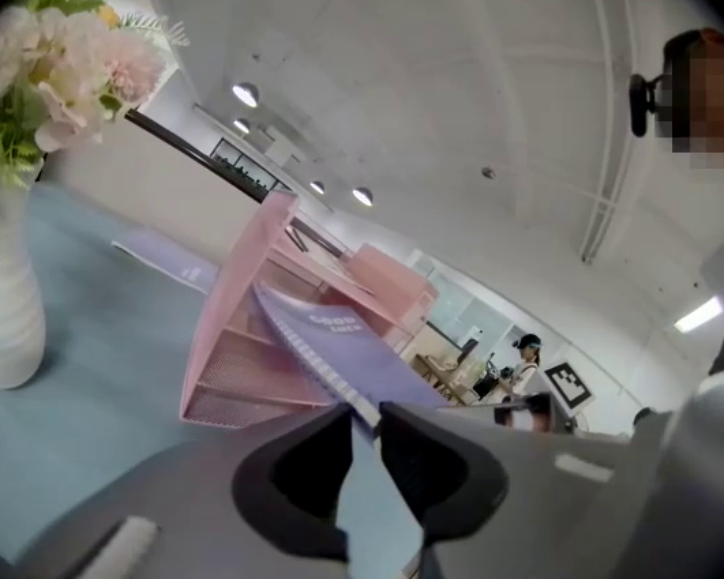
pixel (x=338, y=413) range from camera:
87 mm
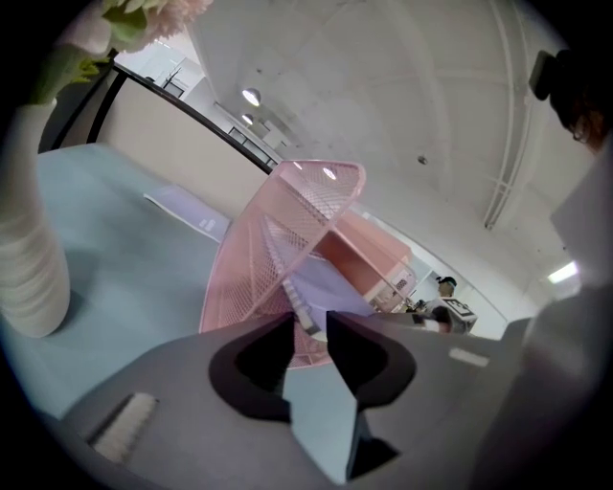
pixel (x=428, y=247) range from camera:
2881 mm
